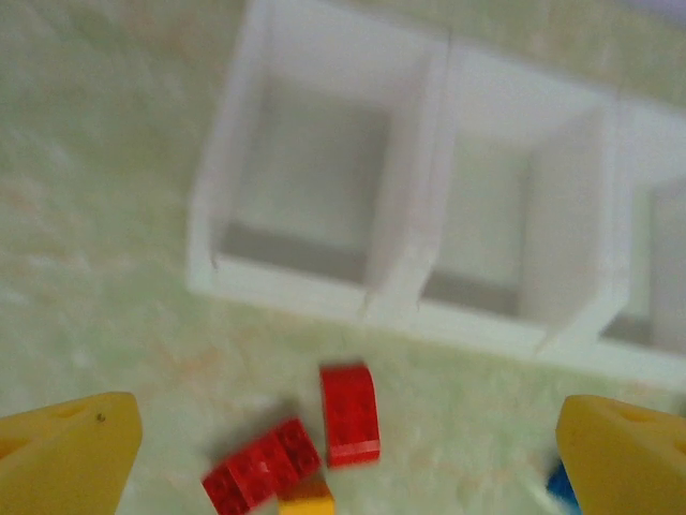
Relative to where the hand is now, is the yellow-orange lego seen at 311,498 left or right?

left

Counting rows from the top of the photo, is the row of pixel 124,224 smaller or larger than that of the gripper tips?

smaller

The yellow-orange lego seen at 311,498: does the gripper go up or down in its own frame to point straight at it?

down

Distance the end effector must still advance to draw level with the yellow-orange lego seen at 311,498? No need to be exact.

7 cm

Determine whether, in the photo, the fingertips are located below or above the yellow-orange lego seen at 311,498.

above

